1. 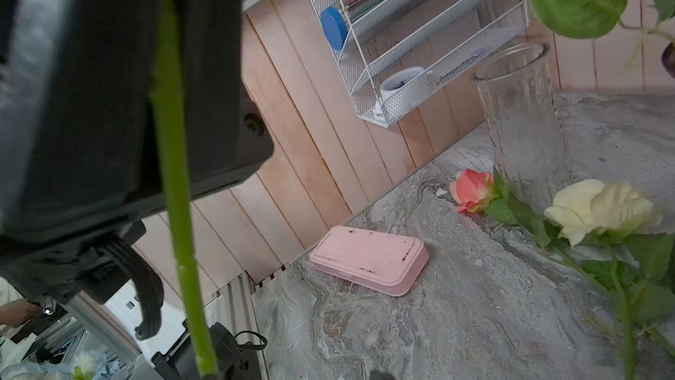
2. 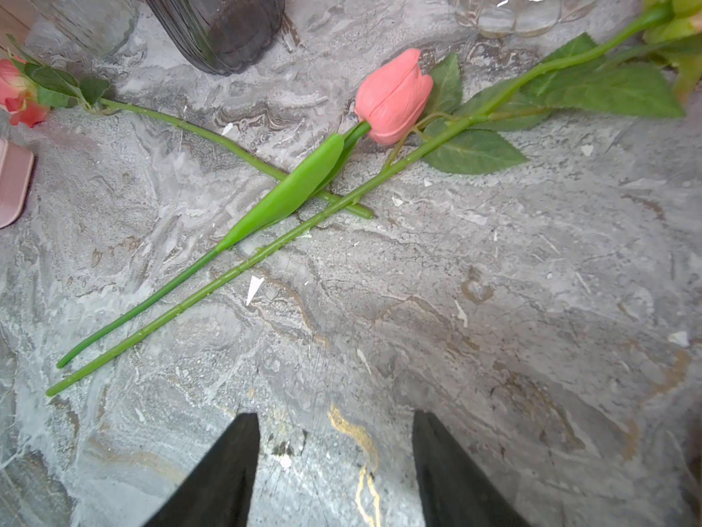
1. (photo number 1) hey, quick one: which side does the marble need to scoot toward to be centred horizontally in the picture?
left
